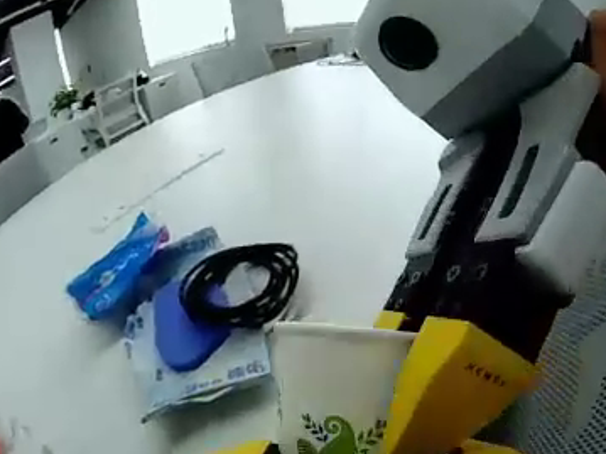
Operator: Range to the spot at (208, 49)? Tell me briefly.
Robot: Close to 345.3 centimetres.
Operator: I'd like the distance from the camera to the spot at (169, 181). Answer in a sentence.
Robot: Its depth is about 62.2 centimetres.
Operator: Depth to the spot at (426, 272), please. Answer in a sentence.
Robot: It's about 11.1 centimetres away.
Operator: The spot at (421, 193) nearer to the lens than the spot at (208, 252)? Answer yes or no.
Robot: no
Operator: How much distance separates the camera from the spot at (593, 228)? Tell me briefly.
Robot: Around 6.5 centimetres.
